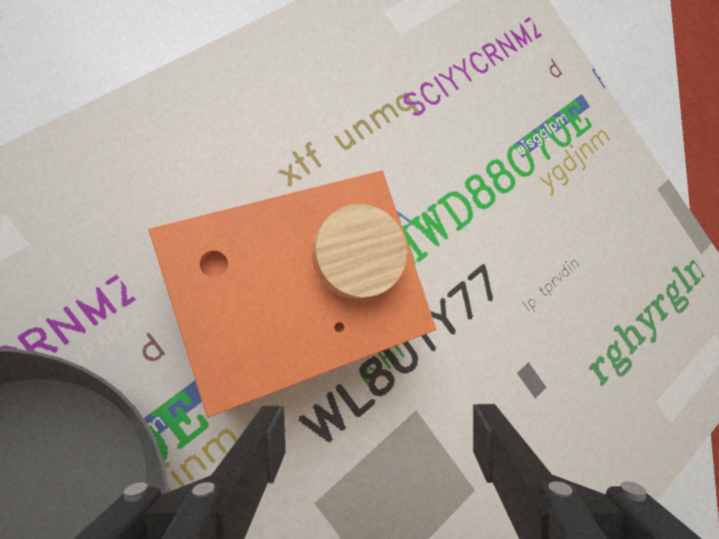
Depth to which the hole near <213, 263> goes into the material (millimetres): 8
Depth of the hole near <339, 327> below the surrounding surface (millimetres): 8
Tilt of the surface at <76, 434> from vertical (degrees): 90
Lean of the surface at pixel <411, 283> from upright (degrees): 90
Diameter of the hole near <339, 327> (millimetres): 5
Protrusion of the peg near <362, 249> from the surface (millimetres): 14
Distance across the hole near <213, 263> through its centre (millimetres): 12
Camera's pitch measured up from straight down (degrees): 17
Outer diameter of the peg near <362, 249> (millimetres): 43
